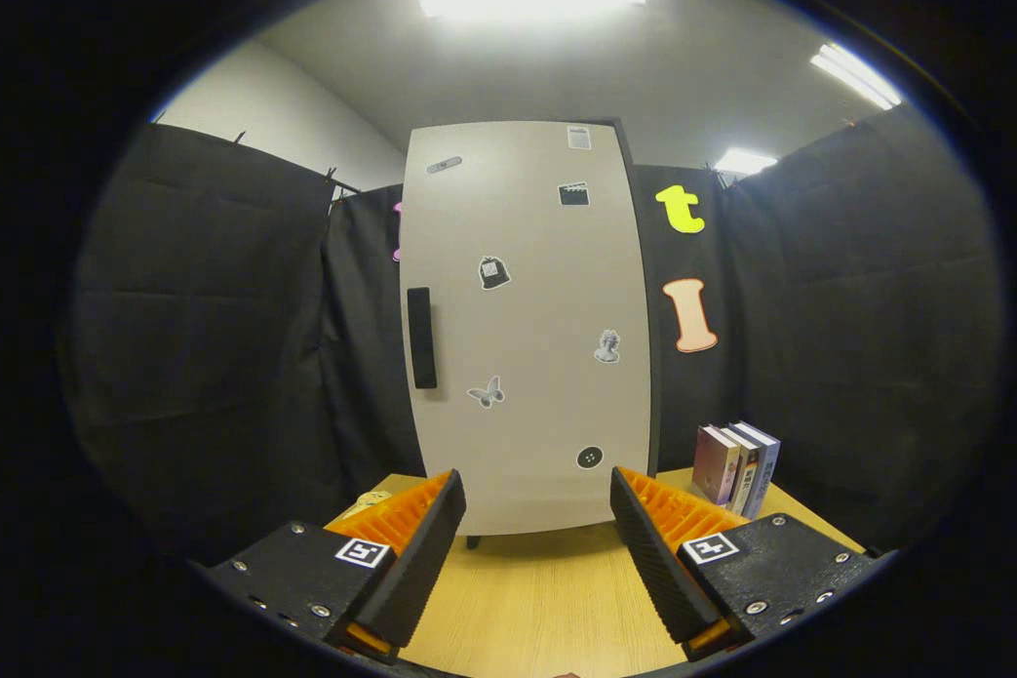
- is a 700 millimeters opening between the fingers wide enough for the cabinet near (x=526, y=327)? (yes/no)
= yes
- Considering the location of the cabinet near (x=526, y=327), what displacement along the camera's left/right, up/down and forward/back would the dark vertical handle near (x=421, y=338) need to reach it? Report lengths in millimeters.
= right by 137, up by 17 and forward by 34
